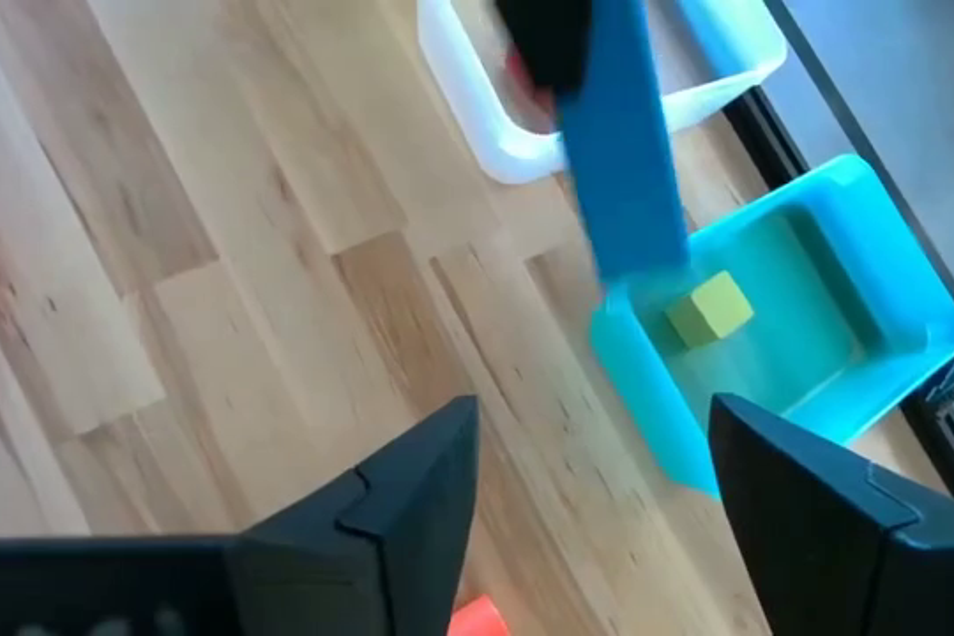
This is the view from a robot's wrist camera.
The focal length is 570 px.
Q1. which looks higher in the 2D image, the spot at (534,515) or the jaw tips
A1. the jaw tips

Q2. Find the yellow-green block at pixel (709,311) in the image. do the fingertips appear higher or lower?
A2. lower

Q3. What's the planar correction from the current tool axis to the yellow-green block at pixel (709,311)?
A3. right 77mm / down 49mm

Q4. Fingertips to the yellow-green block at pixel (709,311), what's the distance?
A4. 217mm

